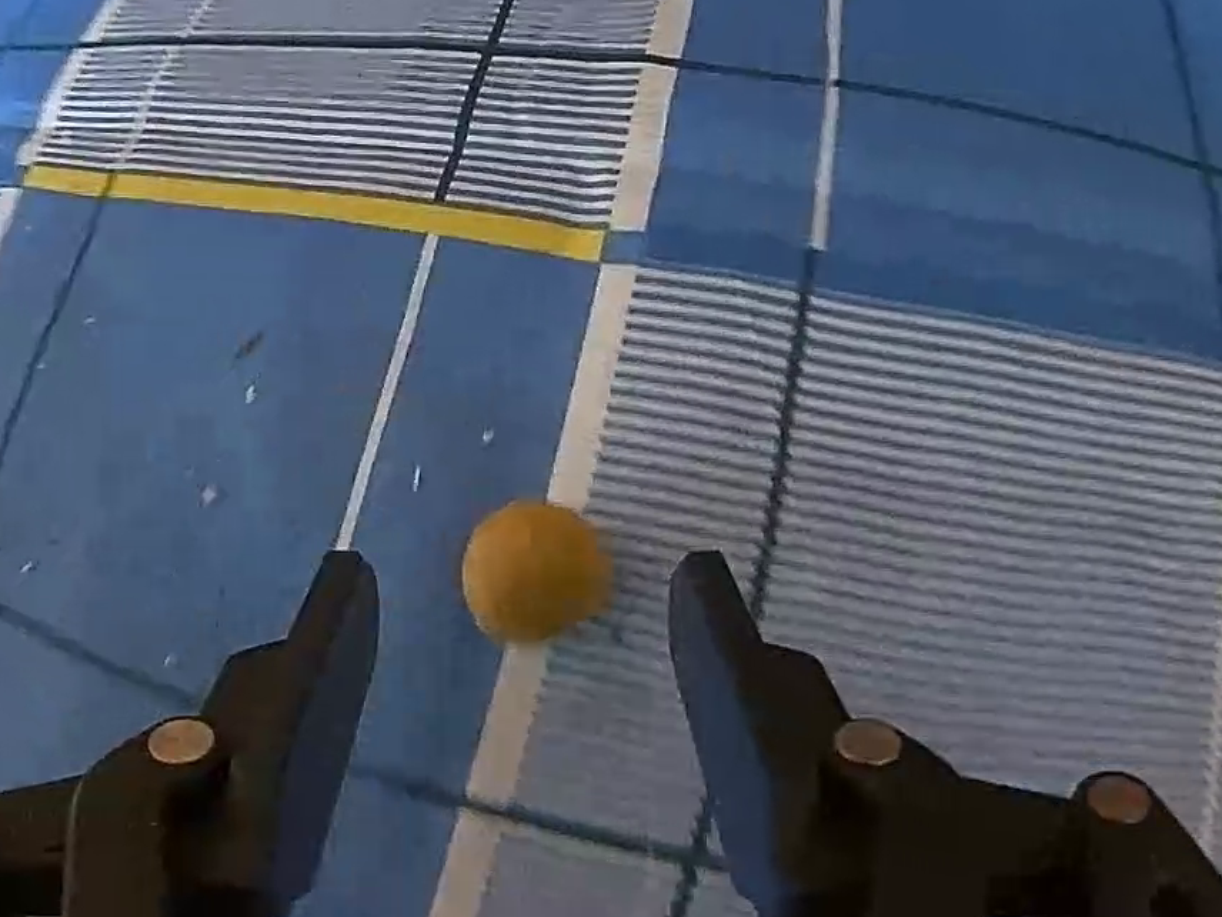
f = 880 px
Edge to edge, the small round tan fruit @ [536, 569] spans 2 centimeters.
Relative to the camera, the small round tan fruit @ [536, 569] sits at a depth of 13 centimeters.
